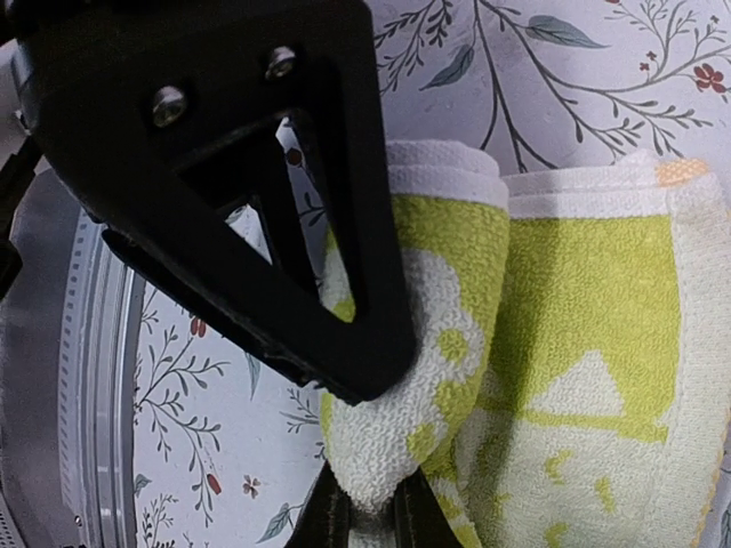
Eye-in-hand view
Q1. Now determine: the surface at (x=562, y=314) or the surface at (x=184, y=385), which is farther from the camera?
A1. Farther: the surface at (x=184, y=385)

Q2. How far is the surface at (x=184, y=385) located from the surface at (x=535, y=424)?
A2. Somewhere around 15.7 cm.

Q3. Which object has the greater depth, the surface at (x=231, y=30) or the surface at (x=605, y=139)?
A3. Looks like the surface at (x=605, y=139).

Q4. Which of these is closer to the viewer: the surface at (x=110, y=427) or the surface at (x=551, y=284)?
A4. Pretty sure it's the surface at (x=551, y=284).

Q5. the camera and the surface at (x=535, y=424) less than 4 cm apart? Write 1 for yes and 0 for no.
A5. 0

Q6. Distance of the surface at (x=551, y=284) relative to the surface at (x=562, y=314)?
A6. 0.9 cm

